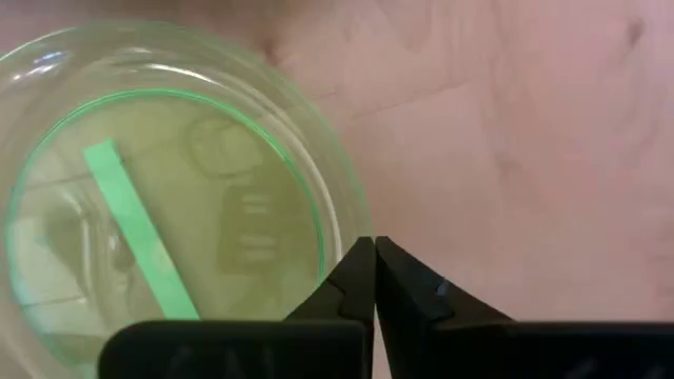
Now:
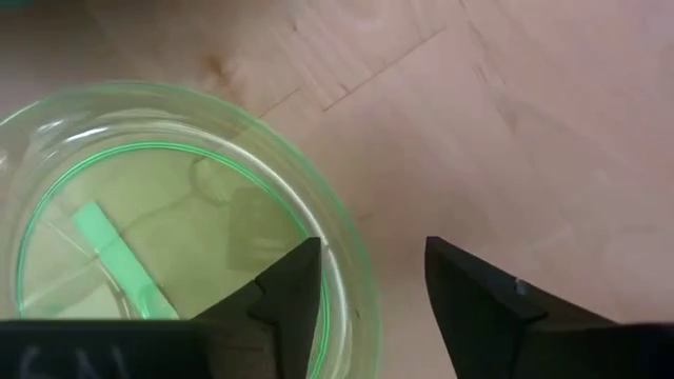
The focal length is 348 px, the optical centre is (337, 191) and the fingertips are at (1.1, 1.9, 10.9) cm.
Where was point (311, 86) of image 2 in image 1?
[348, 93]
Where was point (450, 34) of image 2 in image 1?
[473, 87]
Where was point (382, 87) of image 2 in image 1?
[407, 113]
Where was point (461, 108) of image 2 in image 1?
[465, 149]
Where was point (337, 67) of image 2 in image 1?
[375, 84]
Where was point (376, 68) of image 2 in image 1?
[406, 96]
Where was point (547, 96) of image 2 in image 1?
[532, 158]
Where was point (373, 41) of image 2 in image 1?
[411, 72]
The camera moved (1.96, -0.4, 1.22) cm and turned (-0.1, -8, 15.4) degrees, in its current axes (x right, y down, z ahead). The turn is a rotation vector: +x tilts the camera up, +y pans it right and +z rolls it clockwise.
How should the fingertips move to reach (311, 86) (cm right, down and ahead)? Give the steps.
Same point in image 1: (348, 93)
Lens distortion: small
Corrected for the turn = (348, 93) rotated by (0.1, 8, -15.4) degrees = (370, 86)
Parallax in x = 370 - 311 = 59 px
Pixels from centre = 370 - 337 = 33 px
Depth = (focal length · move right - pixels from centre · move ahead) / parallax = (348 · 1.96 - 33 · 1.22) / 59 = (682.08 - 40.26) / 59 = 641.82 / 59 = 10.9 cm
Right of the camera = (x - centre x) · depth / focal length = (311 - 337) · 10.9 / 348 = -0.8 cm
Down from the camera = (y - centre y) · depth / focal length = (86 - 191) · 10.9 / 348 = -3.3 cm
From the fingertips = (right, down, depth) - fingertips = (-0.8, -3.3, 10.9) - (1.1, 1.9, 10.9) = (-1.9, -5.2, 0.0) cm
Between the fingers? no
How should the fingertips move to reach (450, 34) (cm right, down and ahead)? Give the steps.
Same point in image 1: (473, 87)
Lens distortion: small
Corrected for the turn = (473, 87) rotated by (0.1, 8, -15.4) degrees = (496, 39)
Parallax in x = 496 - 450 = 46 px
Pixels from centre = 496 - 337 = 159 px
Depth = (focal length · move right - pixels from centre · move ahead) / parallax = (348 · 1.96 - 159 · 1.22) / 46 = (682.08 - 193.98) / 46 = 488.1 / 46 = 10.6 cm
Right of the camera = (x - centre x) · depth / focal length = (450 - 337) · 10.6 / 348 = 3.4 cm
Down from the camera = (y - centre y) · depth / focal length = (34 - 191) · 10.6 / 348 = -4.8 cm
From the fingertips = (right, down, depth) - fingertips = (3.4, -4.8, 10.6) - (1.1, 1.9, 10.9) = (2.3, -6.7, -0.3) cm
Between the fingers? no
